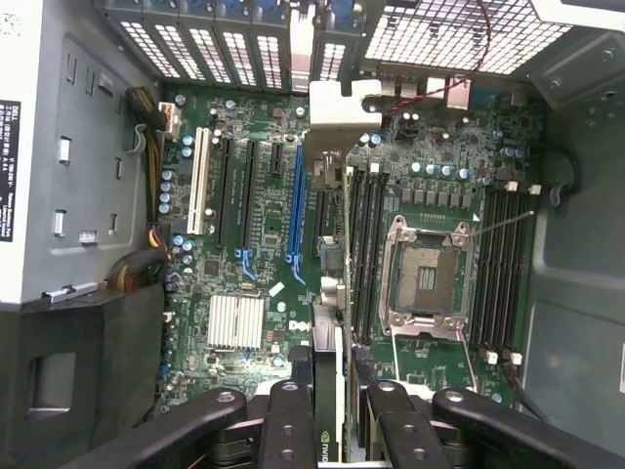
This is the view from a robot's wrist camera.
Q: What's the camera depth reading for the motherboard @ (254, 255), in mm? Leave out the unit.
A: 323
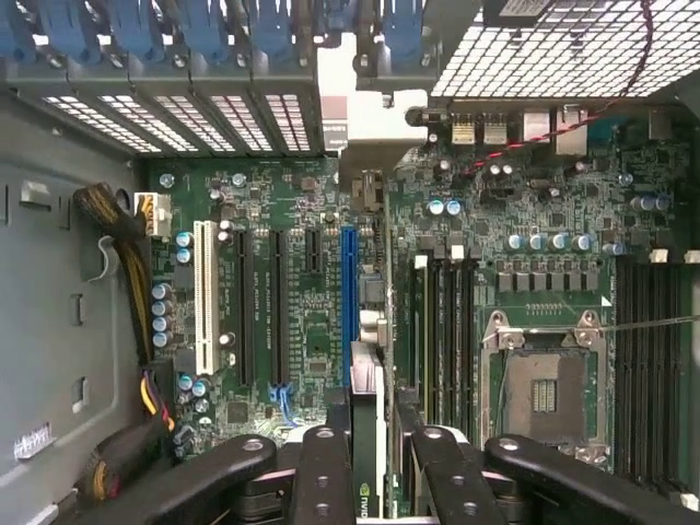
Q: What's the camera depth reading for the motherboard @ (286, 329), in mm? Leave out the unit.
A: 250
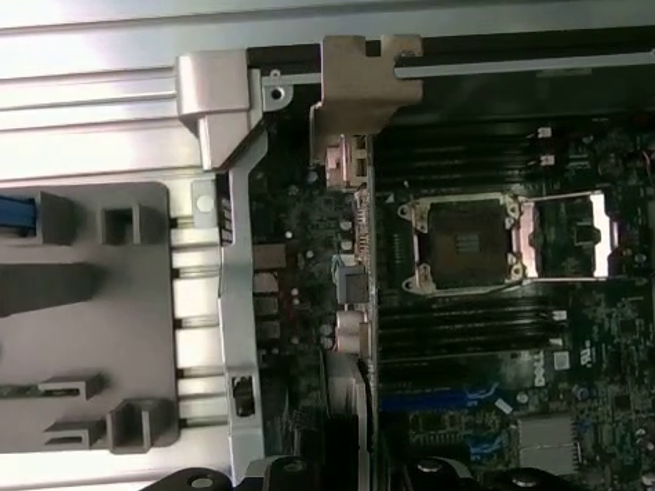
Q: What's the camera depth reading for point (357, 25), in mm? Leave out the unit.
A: 433
